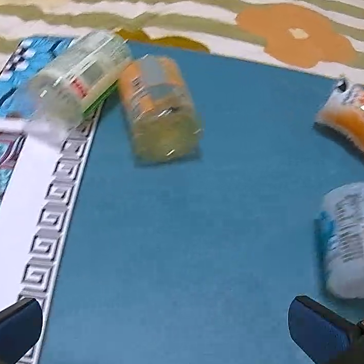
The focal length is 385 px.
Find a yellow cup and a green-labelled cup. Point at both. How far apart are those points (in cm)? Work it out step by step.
Yellow cup: pixel (160, 109), depth: about 28.9 cm
Green-labelled cup: pixel (80, 77), depth: about 30.6 cm
Difference across the image: about 7.6 cm
Depth difference = 30.6 - 28.9 = 1.7 cm
Straight-line distance = sqrt(difference across the image^2 + depth difference^2) = sqrt(7.6^2 + 1.7^2) = 7.8 cm
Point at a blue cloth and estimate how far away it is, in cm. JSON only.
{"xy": [172, 227], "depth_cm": 30.2}
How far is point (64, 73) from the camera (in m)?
0.299
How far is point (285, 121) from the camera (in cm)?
37.4
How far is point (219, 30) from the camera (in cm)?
76.4
